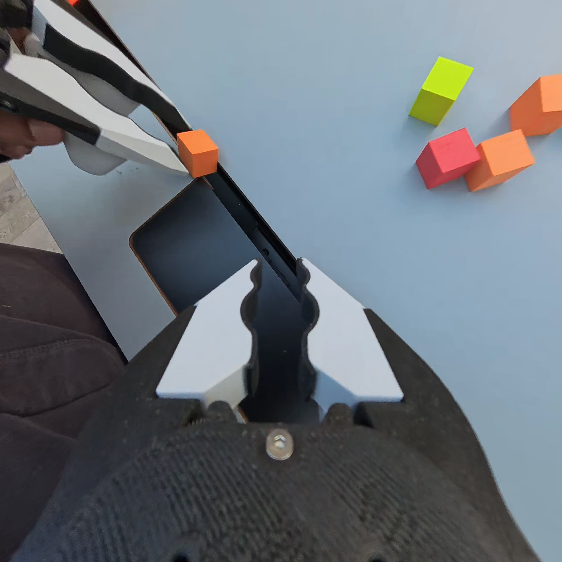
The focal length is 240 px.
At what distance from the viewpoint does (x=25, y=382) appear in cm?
14.0

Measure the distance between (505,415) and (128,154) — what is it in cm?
32.1

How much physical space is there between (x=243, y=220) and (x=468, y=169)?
179 millimetres

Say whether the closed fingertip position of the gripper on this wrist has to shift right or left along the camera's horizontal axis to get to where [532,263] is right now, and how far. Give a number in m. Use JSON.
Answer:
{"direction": "right", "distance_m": 0.183}

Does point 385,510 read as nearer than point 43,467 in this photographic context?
Yes

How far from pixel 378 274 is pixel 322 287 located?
10.3 cm

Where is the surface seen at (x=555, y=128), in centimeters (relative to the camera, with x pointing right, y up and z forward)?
(19.9, 11.0, 17.0)

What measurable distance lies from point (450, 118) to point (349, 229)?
11.7 cm

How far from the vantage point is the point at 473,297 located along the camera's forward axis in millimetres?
176

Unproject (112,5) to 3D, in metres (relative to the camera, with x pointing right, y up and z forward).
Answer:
(-0.179, 0.293, 0.250)

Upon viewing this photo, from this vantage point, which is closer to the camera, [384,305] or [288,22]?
[384,305]

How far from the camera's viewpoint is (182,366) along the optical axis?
0.071m

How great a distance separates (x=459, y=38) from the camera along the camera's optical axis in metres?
0.192

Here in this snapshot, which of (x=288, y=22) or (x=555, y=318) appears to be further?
(x=288, y=22)

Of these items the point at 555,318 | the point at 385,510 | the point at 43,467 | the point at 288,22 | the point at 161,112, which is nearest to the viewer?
the point at 385,510

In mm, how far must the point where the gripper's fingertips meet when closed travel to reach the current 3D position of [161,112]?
165

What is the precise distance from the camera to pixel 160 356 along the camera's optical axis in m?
0.073

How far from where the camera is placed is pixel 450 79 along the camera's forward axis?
16.6cm

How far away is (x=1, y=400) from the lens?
5.02 inches

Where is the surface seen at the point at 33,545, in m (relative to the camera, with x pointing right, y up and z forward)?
(-0.042, -0.045, 0.040)

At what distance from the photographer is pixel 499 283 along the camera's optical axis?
0.572 ft

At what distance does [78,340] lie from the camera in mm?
179

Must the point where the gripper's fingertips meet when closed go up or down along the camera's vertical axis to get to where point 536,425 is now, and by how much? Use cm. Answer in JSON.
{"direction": "down", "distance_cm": 11.4}

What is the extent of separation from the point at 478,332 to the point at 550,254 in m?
0.075

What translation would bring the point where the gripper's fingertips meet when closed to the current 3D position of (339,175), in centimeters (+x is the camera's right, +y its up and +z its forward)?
(5.0, 7.5, 4.7)

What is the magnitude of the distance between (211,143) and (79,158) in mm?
98

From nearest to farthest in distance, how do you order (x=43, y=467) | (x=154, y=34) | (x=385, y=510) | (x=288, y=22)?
(x=385, y=510)
(x=43, y=467)
(x=288, y=22)
(x=154, y=34)
